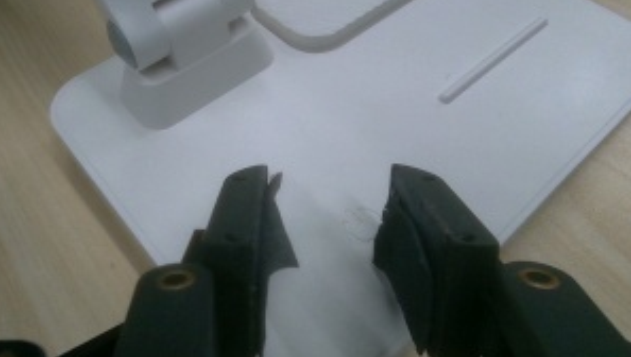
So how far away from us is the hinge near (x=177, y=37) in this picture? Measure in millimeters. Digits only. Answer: 120
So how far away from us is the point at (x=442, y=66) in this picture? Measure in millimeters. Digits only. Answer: 146
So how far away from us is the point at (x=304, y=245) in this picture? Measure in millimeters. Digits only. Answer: 112
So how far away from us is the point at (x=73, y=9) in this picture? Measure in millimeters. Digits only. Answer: 190
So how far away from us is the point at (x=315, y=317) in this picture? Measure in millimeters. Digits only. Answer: 102
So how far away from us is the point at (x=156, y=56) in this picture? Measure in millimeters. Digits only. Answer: 119
